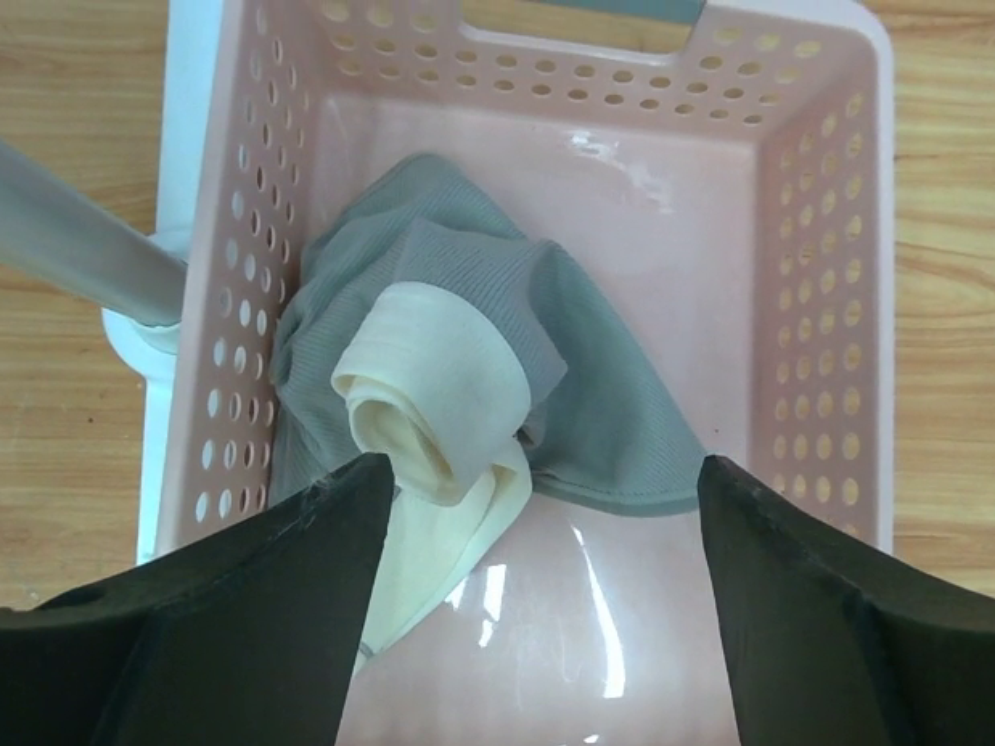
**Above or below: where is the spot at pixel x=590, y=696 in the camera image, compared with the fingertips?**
below

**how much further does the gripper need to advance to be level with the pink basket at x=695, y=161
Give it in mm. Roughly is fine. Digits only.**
187

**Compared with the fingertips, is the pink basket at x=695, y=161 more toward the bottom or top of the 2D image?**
top

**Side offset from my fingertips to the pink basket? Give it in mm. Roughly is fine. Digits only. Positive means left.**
-59

